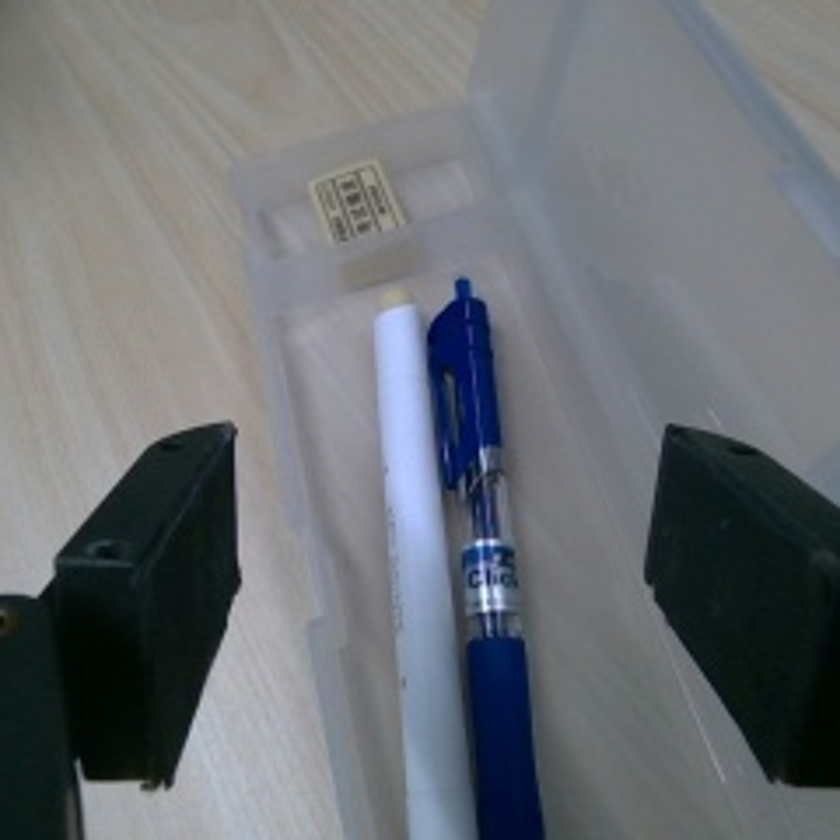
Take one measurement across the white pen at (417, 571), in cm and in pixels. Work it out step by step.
Real span ≈ 1.2 cm
Edge pixels: (393, 574), (448, 569)
Span in pixels = √((448 - 393)² + (574 - 569)²) = 55 px
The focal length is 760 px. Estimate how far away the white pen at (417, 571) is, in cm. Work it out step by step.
Depth = focal length · real span / span in pixels = 760 · 1.2 / 55 = 16.6 cm
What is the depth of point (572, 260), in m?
0.18
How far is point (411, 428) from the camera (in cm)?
17.9
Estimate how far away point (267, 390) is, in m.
0.20
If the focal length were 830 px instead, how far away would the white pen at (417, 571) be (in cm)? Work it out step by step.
Depth = focal length · real span / span in pixels = 830 · 1.2 / 55 = 18.1 cm
